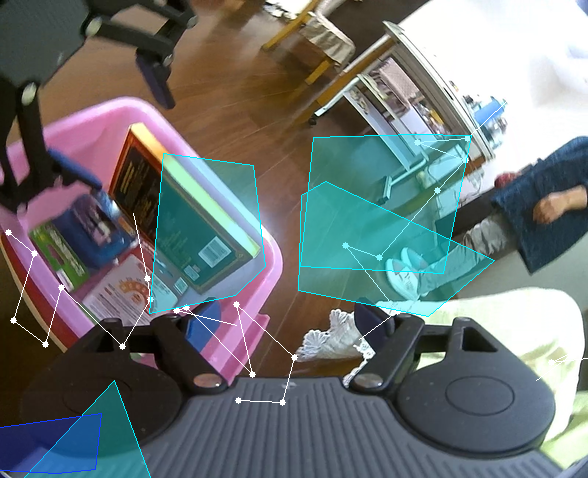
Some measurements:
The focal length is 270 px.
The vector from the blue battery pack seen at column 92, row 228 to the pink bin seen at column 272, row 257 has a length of 18 centimeters.
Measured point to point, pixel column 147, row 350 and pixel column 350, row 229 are 102 centimeters apart.
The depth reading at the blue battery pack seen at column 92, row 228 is 21 centimeters.
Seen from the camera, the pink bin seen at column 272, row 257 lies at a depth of 24 centimeters.
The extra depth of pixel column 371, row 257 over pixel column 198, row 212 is 86 centimeters.
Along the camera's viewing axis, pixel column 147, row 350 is 7 centimeters out.
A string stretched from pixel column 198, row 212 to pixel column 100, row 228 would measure 11 centimeters.
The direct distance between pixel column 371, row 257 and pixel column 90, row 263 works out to 101 centimeters.
